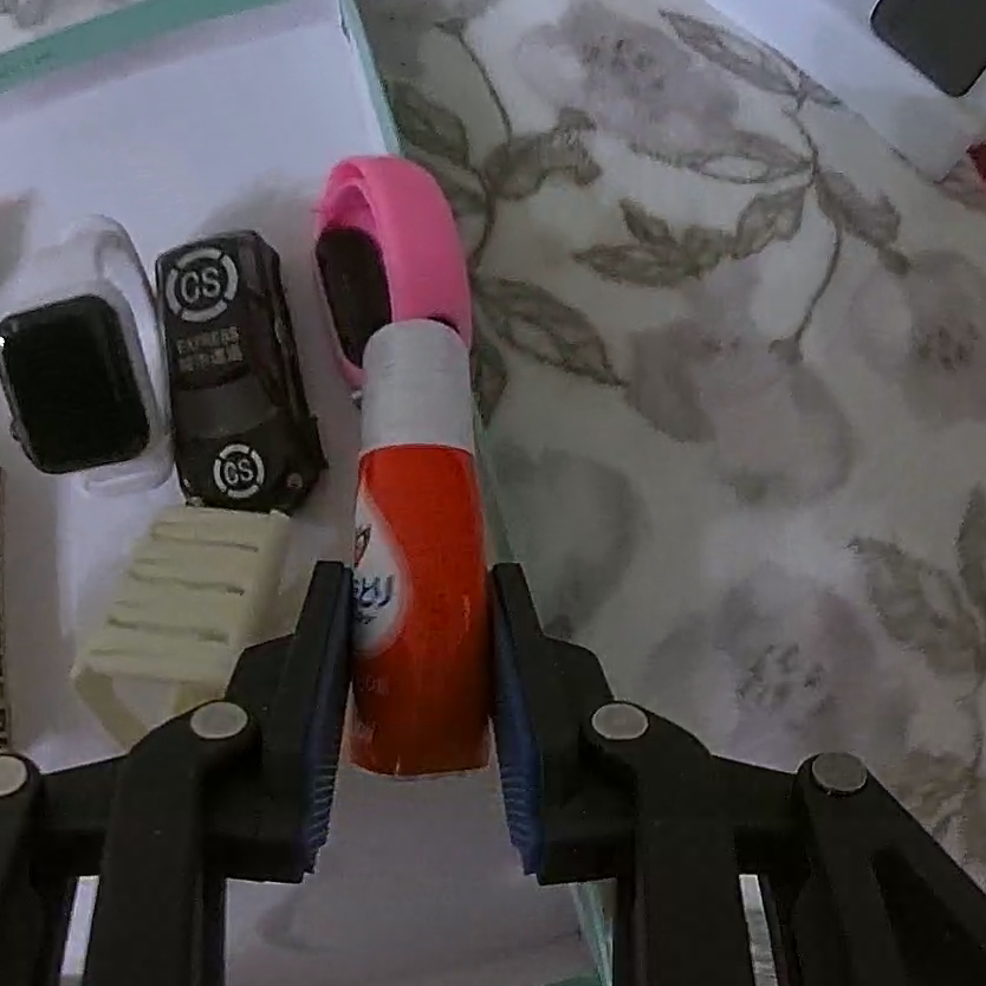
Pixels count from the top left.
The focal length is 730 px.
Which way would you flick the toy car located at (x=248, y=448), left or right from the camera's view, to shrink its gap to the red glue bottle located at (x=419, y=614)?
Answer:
right
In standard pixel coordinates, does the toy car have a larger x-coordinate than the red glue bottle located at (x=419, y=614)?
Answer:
no
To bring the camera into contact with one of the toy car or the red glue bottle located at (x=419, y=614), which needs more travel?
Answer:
the toy car
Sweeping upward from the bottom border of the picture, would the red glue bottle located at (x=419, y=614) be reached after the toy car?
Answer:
no
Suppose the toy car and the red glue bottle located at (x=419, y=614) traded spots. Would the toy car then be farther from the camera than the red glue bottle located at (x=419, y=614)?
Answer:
no
